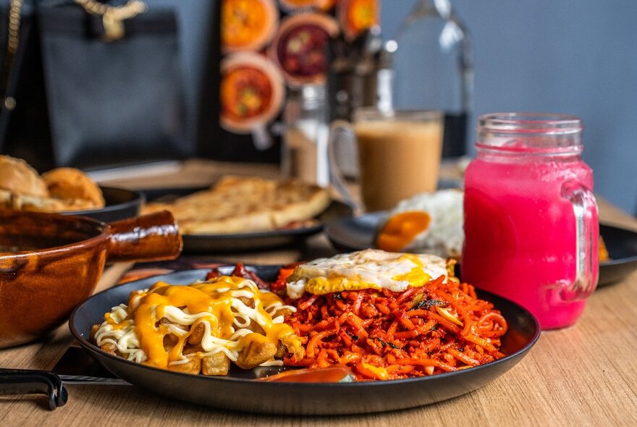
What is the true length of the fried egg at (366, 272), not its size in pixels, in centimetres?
10.0
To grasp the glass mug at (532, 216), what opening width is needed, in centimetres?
8.5
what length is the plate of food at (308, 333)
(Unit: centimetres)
26.6
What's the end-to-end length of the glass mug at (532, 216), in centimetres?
13.8
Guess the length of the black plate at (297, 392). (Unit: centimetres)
23.0
